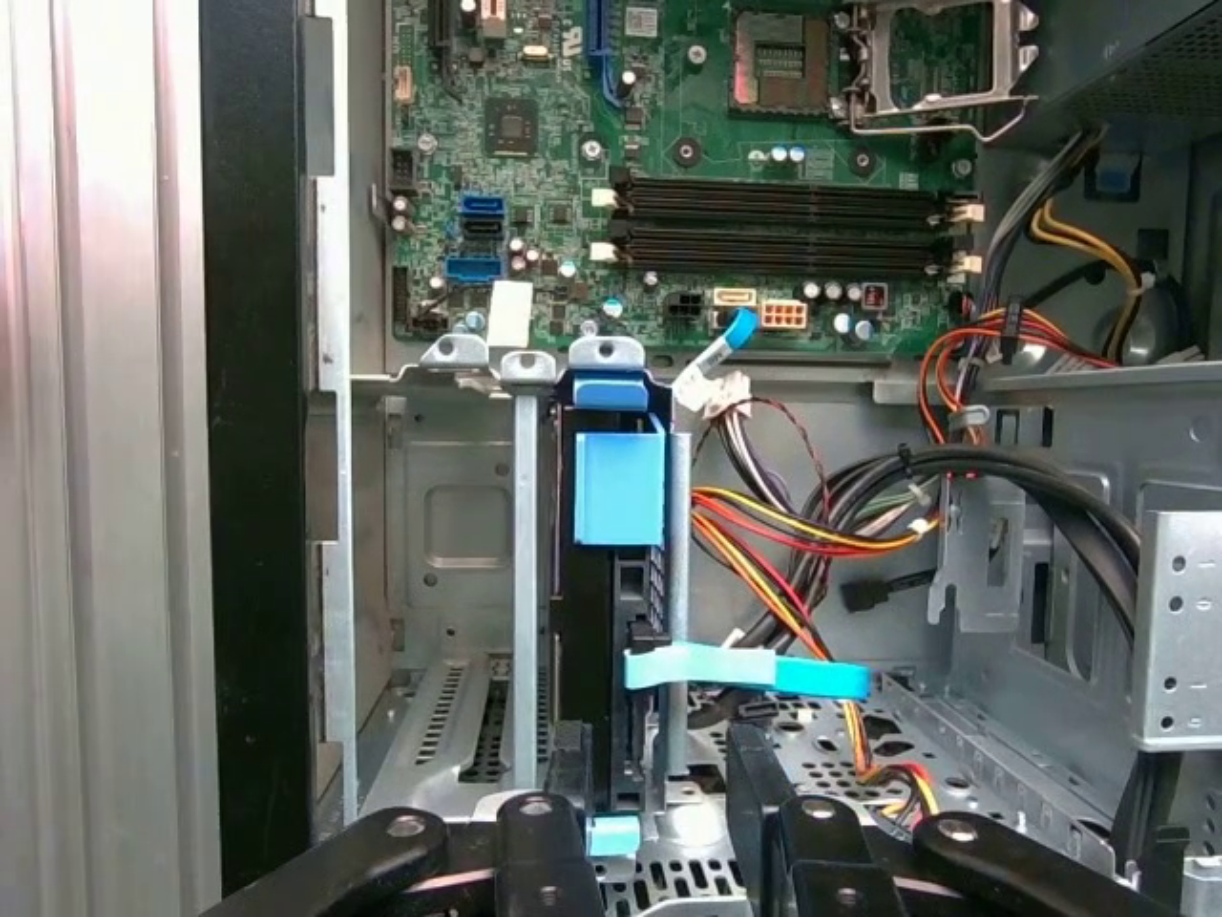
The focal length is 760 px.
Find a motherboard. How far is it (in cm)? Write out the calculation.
Location: (646, 161)
Opposite edges: (388, 172), (973, 180)
Apparent size = √((973 - 388)² + (180 - 172)²) = 585 px
True size ≈ 24.1 cm
Distance = focal length × true size / apparent size = 760 × 24.1 / 585 = 31.3 cm
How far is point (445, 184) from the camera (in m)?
0.30
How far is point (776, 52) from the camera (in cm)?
30.7
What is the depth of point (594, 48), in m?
0.29
